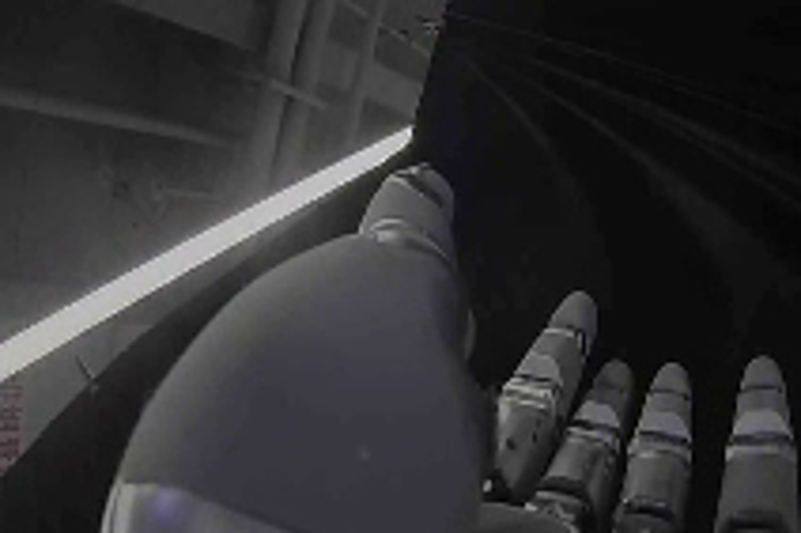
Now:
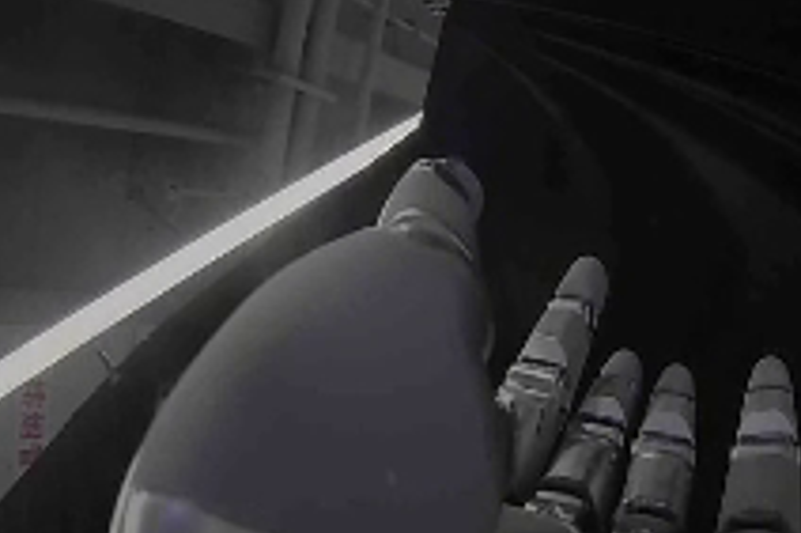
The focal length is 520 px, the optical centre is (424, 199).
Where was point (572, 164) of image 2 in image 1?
[560, 197]
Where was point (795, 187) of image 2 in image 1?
[782, 235]
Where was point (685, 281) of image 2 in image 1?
[668, 324]
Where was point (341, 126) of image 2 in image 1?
[331, 134]
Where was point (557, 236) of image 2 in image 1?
[542, 269]
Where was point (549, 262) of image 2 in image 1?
[533, 295]
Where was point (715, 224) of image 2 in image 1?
[701, 268]
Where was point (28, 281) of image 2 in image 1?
[10, 272]
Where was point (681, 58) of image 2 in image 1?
[674, 96]
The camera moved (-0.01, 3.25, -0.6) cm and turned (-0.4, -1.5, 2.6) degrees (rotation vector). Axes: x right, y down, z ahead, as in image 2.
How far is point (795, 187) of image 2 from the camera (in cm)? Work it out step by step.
Match in image 1: (782, 235)
Lens distortion: too large to triangulate
Depth by eye ≈ 76.7 cm
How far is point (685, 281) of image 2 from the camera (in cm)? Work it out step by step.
Match in image 1: (668, 324)
Lens distortion: too large to triangulate
Depth by eye ≈ 82.0 cm
